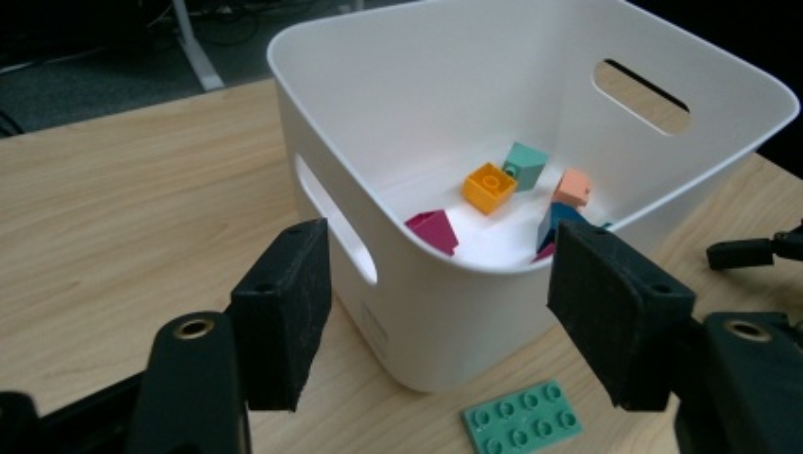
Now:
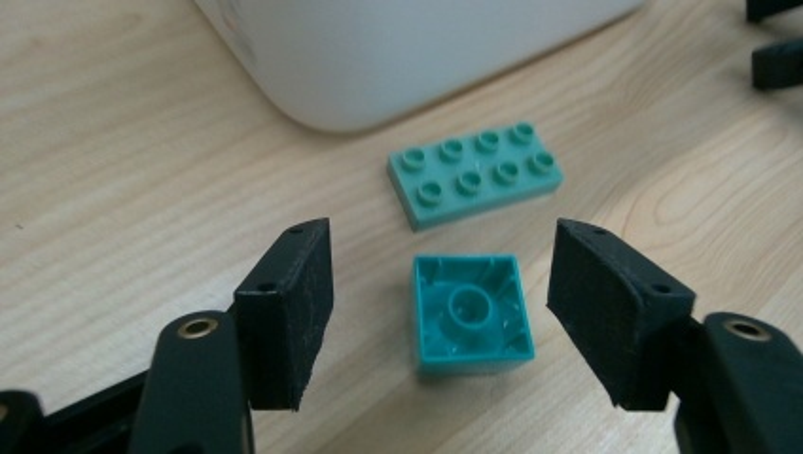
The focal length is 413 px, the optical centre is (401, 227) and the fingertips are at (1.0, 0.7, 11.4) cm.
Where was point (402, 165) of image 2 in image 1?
[473, 420]
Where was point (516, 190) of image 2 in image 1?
[550, 439]
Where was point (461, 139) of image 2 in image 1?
[513, 396]
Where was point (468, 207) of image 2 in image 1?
[519, 452]
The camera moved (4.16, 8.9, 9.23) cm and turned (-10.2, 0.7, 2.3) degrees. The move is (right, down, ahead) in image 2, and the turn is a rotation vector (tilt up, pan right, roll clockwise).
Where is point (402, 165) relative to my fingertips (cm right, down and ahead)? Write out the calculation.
In image 1: (473, 420)
Lens distortion: small
Corrected for the turn = (473, 420) rotated by (10.2, -0.7, -2.3) degrees = (469, 334)
Disparity in y = 334 - 165 = 169 px
Pixels from centre = 334 - 227 = 107 px
Depth = (focal length · move down - pixels from centre · move ahead) / disparity = (413 · 8.9 - 107 · 9.23) / 169 = (3675.7 - 987.61) / 169 = 2688.09 / 169 = 15.9 cm
Right of the camera = (x - centre x) · depth / focal length = (402 - 401) · 15.9 / 413 = 0.0 cm
Down from the camera = (y - centre y) · depth / focal length = (165 - 227) · 15.9 / 413 = -2.4 cm
Offset = (right, down, depth) - fingertips = (0.0, -2.4, 15.9) - (1.0, 0.7, 11.4) = (-1.0, -3.1, 4.5) cm
If I closed now, would that point be between the fingertips? no
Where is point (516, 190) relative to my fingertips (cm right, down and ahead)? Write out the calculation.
In image 1: (550, 439)
Lens distortion: small
Corrected for the turn = (550, 439) rotated by (10.2, -0.7, -2.3) degrees = (541, 347)
Disparity in y = 347 - 190 = 157 px
Pixels from centre = 347 - 227 = 120 px
Depth = (focal length · move down - pixels from centre · move ahead) / disparity = (413 · 8.9 - 120 · 9.23) / 157 = (3675.7 - 1107.6) / 157 = 2568.1 / 157 = 16.4 cm
Right of the camera = (x - centre x) · depth / focal length = (516 - 401) · 16.4 / 413 = 4.6 cm
Down from the camera = (y - centre y) · depth / focal length = (190 - 227) · 16.4 / 413 = -1.5 cm
Offset = (right, down, depth) - fingertips = (4.6, -1.5, 16.4) - (1.0, 0.7, 11.4) = (3.6, -2.2, 5.0) cm
If I closed now, would that point be between the fingertips? no
